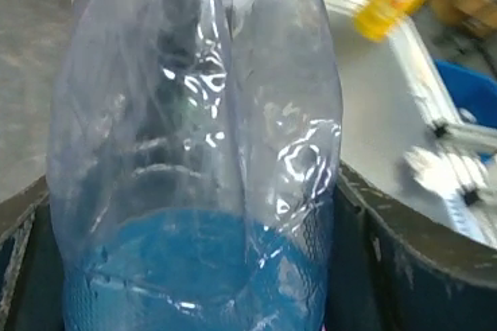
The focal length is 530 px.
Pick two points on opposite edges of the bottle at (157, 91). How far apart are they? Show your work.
Physical span: about 5.4 cm
Edges: (54, 91), (340, 91)
Span in the image = 340 - 54 = 286 px
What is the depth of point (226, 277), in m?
0.085
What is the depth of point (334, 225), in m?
0.106
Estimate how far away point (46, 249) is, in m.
0.083
